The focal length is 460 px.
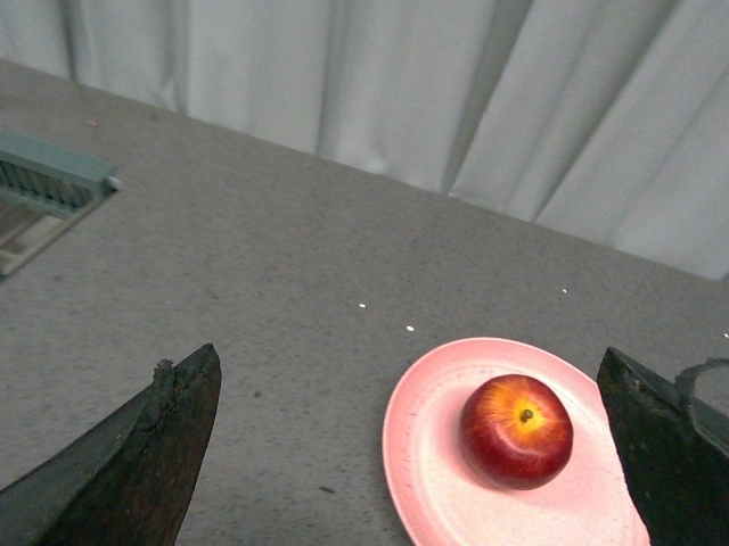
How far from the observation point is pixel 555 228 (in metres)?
0.64

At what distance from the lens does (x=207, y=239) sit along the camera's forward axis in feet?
1.64

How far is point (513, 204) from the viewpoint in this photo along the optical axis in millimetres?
643

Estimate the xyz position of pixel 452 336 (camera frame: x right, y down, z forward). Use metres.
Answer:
(0.090, 0.057, 0.463)

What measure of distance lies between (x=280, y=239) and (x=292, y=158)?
0.19 meters

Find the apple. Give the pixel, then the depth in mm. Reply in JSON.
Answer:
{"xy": [515, 430], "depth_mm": 311}

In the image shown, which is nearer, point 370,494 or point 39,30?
point 370,494

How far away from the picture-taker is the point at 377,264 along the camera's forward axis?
52.2 centimetres

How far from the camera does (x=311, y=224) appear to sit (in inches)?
21.74

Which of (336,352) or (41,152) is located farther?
(41,152)

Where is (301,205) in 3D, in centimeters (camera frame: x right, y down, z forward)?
(-7.9, -9.5, 57.7)

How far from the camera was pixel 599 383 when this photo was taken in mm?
101

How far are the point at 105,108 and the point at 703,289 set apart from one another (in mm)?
884

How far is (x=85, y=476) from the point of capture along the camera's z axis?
6.3 cm

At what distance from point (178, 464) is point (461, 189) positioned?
23.77 inches

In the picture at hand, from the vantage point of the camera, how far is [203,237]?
502 millimetres

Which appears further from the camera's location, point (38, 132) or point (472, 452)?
point (38, 132)

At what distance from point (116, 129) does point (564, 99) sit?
0.59m

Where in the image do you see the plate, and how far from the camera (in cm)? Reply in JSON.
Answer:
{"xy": [427, 479], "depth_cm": 34.4}
